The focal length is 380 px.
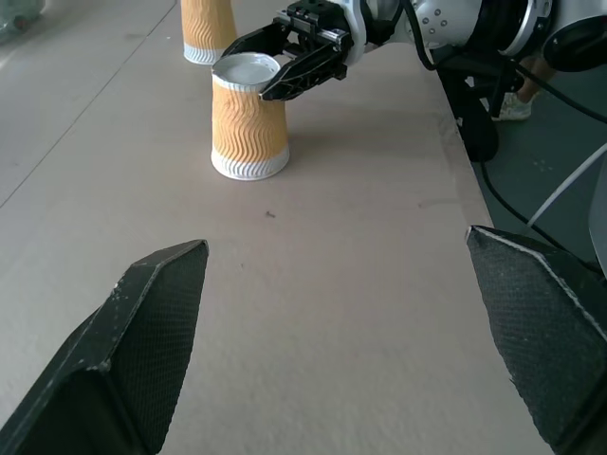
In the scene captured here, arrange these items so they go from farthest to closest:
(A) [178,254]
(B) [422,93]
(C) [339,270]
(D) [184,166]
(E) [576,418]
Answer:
(B) [422,93], (D) [184,166], (C) [339,270], (A) [178,254], (E) [576,418]

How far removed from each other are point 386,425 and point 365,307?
7.2 cm

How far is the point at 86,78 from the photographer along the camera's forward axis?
422 mm

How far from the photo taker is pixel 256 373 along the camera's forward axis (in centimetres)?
21.8

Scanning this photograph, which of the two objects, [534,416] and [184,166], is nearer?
[534,416]

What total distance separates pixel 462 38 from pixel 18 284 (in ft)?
1.310

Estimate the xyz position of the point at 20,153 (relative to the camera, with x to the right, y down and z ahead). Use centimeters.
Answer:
(-25.7, -7.0, 33.4)

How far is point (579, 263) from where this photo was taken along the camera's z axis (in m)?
0.069

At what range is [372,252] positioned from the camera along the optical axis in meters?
0.279

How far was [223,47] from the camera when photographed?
0.456m

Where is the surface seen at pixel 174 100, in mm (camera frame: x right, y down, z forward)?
(-138, -140, 399)

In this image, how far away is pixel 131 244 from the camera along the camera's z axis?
0.898 feet

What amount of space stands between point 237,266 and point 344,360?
0.098 metres

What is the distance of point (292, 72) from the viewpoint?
27.3 cm

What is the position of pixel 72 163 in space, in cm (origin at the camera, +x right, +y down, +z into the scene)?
(-20.5, -6.0, 32.8)

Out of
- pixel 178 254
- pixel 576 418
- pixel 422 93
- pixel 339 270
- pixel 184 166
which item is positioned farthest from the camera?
pixel 422 93

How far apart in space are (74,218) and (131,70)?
235mm

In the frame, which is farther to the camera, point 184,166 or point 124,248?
point 184,166

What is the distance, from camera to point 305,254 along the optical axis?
0.275m

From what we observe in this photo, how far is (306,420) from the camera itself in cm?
20.3

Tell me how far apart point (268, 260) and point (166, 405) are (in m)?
0.199

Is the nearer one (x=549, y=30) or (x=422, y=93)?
(x=549, y=30)

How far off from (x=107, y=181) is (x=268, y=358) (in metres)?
0.209
